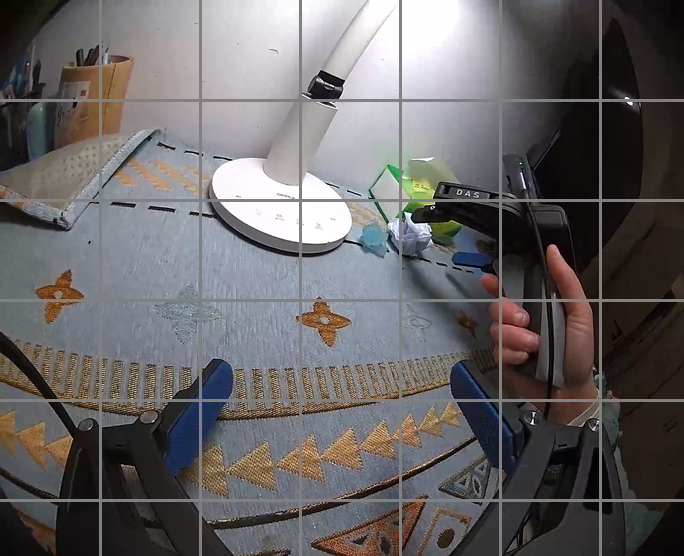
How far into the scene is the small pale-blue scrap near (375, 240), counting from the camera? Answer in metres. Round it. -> 0.28m
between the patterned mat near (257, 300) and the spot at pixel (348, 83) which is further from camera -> The spot at pixel (348, 83)
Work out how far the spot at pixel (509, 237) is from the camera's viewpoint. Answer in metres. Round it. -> 0.19m
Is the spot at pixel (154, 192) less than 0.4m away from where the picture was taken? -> Yes
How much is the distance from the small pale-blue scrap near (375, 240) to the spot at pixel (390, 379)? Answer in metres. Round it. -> 0.15m
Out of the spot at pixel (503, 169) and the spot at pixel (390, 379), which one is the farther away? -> The spot at pixel (503, 169)
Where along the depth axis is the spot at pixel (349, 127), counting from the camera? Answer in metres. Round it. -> 0.31m
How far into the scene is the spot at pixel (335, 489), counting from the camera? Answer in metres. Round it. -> 0.11m
